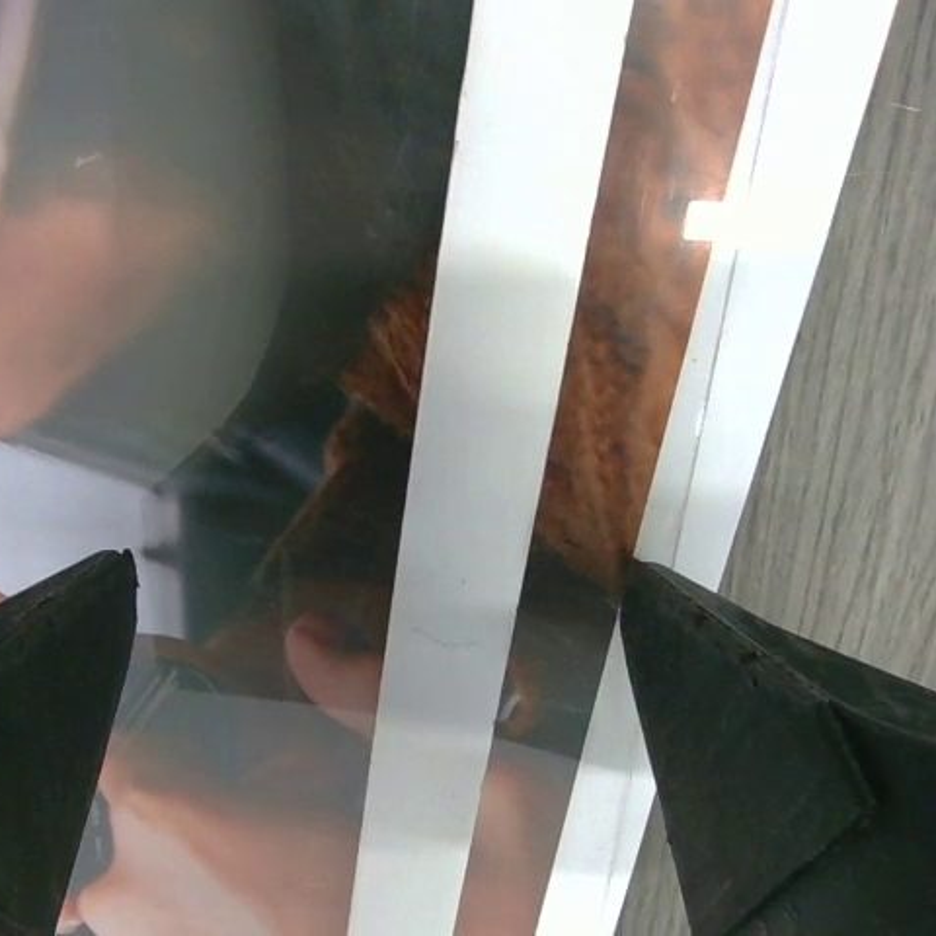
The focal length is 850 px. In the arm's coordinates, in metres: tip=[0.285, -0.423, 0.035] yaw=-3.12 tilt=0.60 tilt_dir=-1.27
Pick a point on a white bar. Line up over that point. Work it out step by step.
White bar: at (545, 57)
Where the gripper would land: (392, 542)
Offset right in the image ≈ 0.025 m
Offset up in the image ≈ 0.083 m
Image right, in the arm's axes = (cos(yaw), sin(yaw)) = (cos(-3.12), sin(-3.12)) = (-1.000, -0.022)
Image up, in the arm's axes = (-sin(yaw), cos(yaw)) = (0.022, -1.000)
Move = offset right × image right + offset up × image up = 0.025 × (-1.000, -0.022) + 0.083 × (0.022, -1.000) = (-0.023, -0.084) m
Goal = tip + move = (0.285, -0.423) + (-0.023, -0.084) = (0.262, -0.507) m
Distance to move = √((-0.023)² + (-0.084)²) = 0.087 m
Already lined up (within 0.02 m)? 0.087 ≥ 0.02, so no
